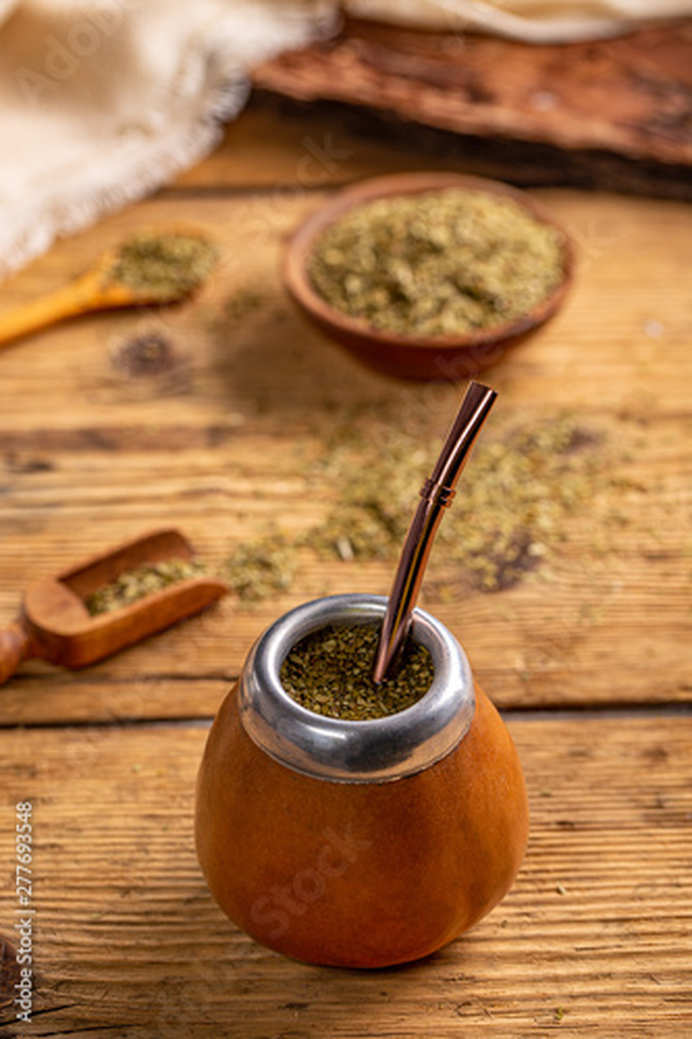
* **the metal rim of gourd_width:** 61 mm.
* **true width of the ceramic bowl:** 117 mm.
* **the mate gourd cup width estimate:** 90 mm.
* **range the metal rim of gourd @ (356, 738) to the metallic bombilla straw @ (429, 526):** 62 mm.
